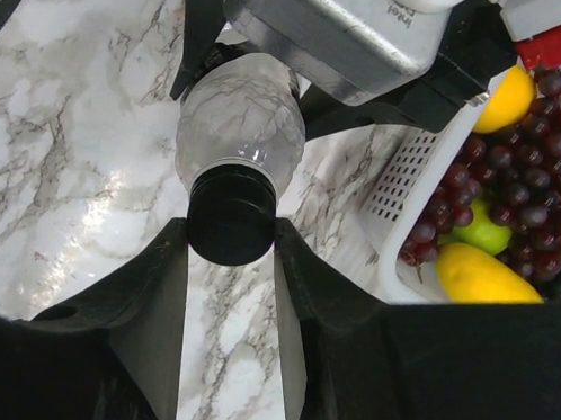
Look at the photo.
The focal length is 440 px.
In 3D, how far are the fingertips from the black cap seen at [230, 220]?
1.4 cm
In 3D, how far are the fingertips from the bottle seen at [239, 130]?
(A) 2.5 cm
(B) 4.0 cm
B
